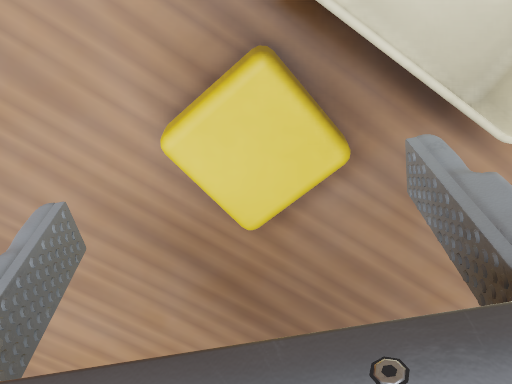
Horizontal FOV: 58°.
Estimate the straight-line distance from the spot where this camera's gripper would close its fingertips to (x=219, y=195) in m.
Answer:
0.045

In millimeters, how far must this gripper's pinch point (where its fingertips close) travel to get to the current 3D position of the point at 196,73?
68

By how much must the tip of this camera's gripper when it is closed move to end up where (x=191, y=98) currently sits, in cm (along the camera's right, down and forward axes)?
(-2.2, -4.2, 4.6)

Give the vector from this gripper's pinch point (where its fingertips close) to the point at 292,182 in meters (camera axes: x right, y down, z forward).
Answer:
(0.022, -0.005, 0.042)

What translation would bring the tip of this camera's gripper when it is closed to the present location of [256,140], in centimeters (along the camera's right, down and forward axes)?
(0.6, -2.2, 3.2)

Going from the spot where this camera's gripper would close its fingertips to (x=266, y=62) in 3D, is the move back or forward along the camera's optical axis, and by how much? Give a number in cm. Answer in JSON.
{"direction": "forward", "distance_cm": 1.9}

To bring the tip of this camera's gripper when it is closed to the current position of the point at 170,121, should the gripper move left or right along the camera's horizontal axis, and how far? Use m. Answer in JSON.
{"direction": "left", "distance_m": 0.031}

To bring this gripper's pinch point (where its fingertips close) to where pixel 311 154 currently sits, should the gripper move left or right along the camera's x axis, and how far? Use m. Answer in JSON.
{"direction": "right", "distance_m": 0.029}

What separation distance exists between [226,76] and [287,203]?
0.195 ft

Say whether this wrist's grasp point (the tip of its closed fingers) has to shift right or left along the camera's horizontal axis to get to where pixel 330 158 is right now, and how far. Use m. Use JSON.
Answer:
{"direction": "right", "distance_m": 0.037}

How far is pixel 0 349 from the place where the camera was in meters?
0.108

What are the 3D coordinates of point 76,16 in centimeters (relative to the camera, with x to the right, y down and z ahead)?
(-7.1, -6.9, 18.2)

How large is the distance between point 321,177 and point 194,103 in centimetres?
6.1

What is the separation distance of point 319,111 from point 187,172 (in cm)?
6.0

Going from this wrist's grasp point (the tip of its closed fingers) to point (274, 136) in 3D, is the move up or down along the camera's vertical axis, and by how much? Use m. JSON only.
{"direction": "up", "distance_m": 0.024}

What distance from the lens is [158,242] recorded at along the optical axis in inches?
9.21

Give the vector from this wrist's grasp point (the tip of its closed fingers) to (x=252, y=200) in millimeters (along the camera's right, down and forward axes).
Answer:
(5, 2, 46)

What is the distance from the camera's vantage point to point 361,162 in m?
0.215

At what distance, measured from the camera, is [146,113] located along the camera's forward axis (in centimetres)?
20.2

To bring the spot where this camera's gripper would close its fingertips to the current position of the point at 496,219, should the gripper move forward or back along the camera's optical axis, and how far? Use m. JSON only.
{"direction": "back", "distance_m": 0.054}
